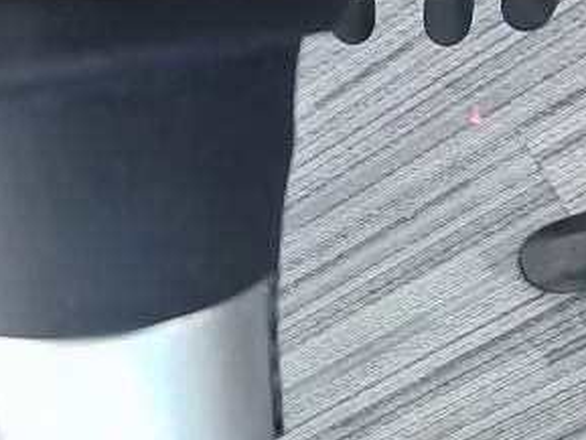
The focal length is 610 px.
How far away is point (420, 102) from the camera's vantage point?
65.2cm

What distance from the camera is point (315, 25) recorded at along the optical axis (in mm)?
52

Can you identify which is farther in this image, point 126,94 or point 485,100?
point 485,100

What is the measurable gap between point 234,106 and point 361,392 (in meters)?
0.663

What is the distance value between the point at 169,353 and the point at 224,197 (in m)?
0.016

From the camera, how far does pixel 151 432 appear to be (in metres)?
0.062

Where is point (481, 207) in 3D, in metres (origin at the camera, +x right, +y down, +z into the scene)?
(0.197, -0.012, 0.629)

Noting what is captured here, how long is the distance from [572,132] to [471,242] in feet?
0.504

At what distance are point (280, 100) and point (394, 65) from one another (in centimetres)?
64.1

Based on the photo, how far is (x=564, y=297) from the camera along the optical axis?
1.976 feet

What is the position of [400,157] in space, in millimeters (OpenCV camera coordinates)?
(117, -69, 661)

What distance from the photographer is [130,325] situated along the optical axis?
0.057m

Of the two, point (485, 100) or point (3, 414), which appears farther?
point (485, 100)

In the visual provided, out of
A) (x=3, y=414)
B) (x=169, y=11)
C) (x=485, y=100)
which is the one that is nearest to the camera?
(x=169, y=11)

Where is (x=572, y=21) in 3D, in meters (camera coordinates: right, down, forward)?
(0.289, -0.205, 0.592)

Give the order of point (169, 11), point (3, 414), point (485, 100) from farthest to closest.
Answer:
point (485, 100), point (3, 414), point (169, 11)

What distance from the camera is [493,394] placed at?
2.060 feet

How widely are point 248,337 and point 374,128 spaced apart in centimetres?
63.1

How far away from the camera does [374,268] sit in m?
0.672

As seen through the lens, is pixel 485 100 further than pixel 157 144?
Yes

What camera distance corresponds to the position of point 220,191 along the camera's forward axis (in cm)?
5.1

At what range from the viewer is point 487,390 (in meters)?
0.630
